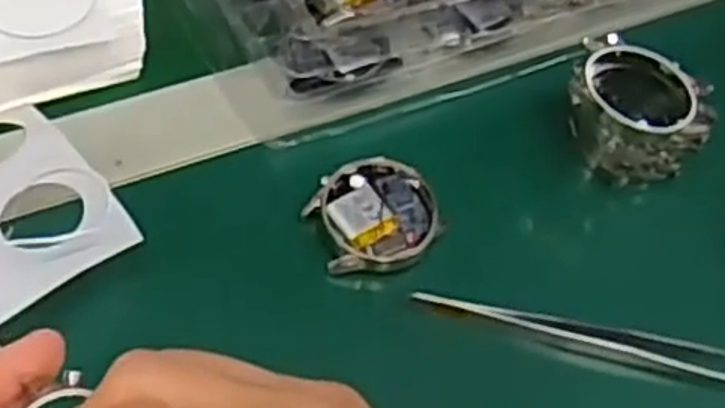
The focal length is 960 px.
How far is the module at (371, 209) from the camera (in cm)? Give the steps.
Endpoints: (301, 214), (439, 214)
True size ≈ 5.4 cm
Size in the image = 439 − 301 = 138 px
Distance = focal length × true size / size in the image = 960 × 5.4 / 138 = 37.6 cm
